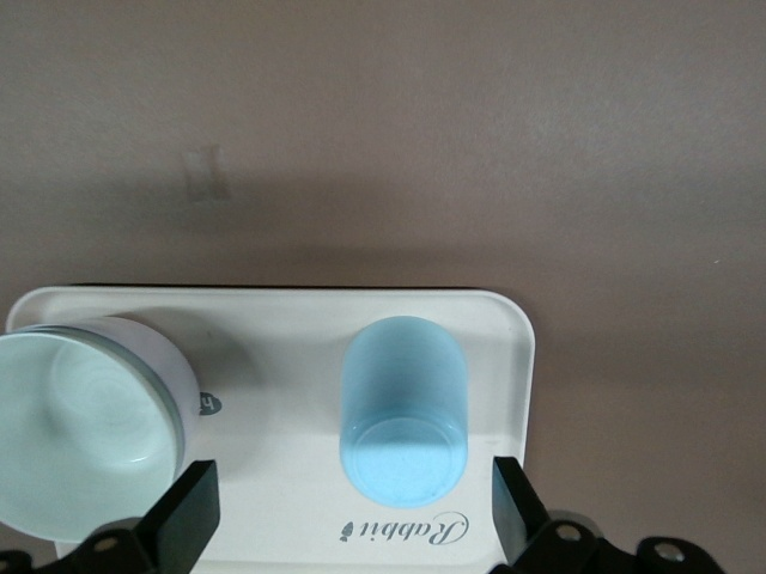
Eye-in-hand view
Query: I need the approach-axis distance from the fingertips to the light blue cup at (405, 371). Use centimeters. Round it.
Result: 5
Query: Along the approach axis only, how far from the fingertips to the pale bluish-white cup at (99, 394)? Use centimeters. Round it.
Result: 11
Query: Find the gripper-frame vertical offset from the pointing axis to the light blue cup at (405, 371). Use centimeters. Round it.
Result: 2 up
Query: What is the lateral distance, with direction, from the gripper tips to the light blue cup at (405, 371)? Use centimeters. Round it.
Result: 2 to the right
Query: How far sideways must you move the gripper to be aligned with the pale bluish-white cup at (99, 394)? Use centimeters. Round it.
Result: 16 to the left
